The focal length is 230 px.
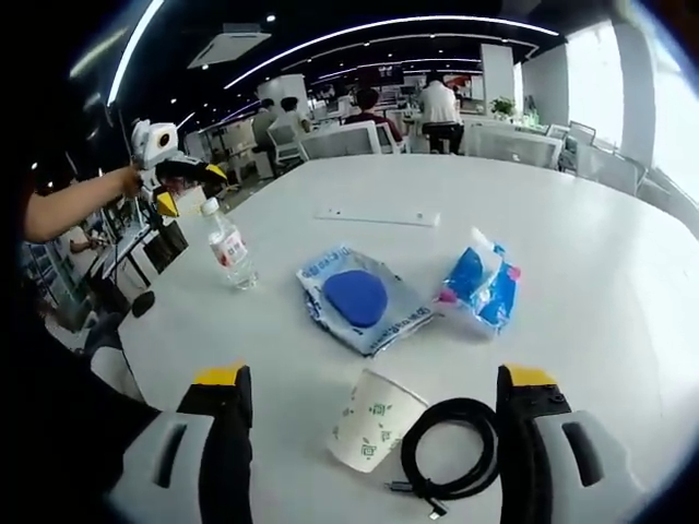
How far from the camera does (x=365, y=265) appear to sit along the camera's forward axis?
14.64 inches

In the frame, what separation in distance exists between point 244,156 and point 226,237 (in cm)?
488.8

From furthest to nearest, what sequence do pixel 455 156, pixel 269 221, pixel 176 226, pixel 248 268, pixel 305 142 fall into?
pixel 176 226, pixel 305 142, pixel 455 156, pixel 269 221, pixel 248 268

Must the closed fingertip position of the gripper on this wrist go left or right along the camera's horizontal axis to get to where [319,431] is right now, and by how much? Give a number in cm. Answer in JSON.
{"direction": "left", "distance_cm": 6.5}

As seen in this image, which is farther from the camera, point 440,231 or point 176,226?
point 176,226

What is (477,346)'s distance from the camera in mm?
252

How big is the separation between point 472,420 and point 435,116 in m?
2.651

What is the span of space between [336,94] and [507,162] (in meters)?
3.537

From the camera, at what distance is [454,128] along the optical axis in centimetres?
206.8

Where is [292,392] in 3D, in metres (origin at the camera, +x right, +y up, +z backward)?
(-0.094, -0.156, -0.243)

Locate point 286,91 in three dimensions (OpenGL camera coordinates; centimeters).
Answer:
(-169.9, 364.2, -357.0)

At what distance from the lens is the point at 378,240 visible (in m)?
0.453

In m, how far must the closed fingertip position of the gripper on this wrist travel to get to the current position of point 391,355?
0.151

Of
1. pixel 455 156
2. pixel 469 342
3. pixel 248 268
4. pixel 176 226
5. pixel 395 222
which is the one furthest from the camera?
pixel 176 226

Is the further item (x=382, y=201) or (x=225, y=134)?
(x=225, y=134)

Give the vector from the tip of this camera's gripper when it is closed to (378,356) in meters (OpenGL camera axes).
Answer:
(0.001, -0.056, -0.141)

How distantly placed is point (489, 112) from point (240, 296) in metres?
3.643

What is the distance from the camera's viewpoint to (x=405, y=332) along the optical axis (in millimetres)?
267

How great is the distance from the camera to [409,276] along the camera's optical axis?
36.4 cm

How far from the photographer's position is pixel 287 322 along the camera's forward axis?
0.330 m

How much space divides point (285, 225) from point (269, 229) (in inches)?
1.93

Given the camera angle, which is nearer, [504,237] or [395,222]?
[504,237]

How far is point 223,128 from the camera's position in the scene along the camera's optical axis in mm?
3807

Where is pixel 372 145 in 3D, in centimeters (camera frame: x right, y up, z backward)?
(2.4, 60.7, -105.7)

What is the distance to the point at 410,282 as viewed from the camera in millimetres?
356

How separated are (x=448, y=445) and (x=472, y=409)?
4.5cm

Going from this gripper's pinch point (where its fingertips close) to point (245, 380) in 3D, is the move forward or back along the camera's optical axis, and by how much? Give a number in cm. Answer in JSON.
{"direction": "back", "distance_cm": 4.3}
